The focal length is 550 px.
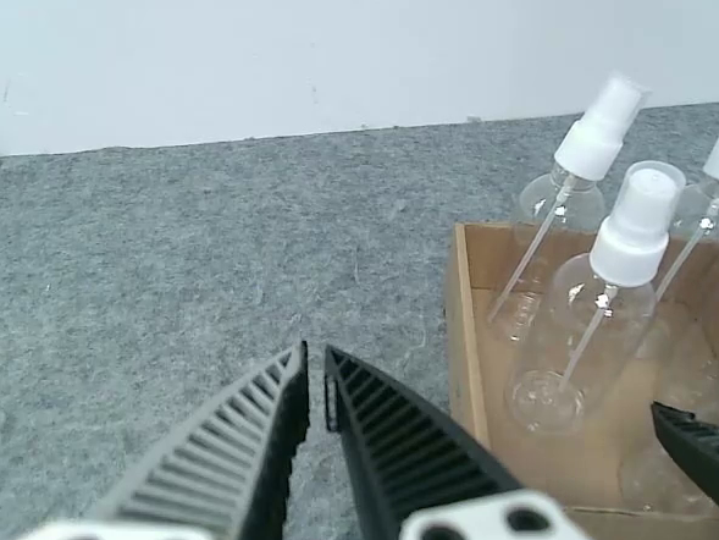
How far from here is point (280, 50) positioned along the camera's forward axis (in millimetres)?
500

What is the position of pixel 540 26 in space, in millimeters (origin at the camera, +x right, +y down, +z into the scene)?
(167, -225, 507)

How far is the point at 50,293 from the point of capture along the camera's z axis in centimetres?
38.8

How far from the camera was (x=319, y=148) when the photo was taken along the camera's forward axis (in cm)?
51.3

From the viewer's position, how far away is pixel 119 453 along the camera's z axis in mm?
312

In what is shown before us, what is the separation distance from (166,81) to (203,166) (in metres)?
0.091

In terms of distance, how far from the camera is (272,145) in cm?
51.1

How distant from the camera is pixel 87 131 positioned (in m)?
0.526

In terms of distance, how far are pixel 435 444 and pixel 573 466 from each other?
0.789ft

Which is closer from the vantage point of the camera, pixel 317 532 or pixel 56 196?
pixel 317 532

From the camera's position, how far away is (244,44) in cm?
49.1

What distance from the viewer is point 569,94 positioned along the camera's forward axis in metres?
0.553

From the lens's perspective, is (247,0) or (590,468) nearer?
(590,468)

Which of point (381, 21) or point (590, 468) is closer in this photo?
point (590, 468)

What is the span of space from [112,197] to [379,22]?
10.84 inches

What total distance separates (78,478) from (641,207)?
309 millimetres

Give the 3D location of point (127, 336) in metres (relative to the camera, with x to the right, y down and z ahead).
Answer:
(-0.151, 0.043, 0.363)
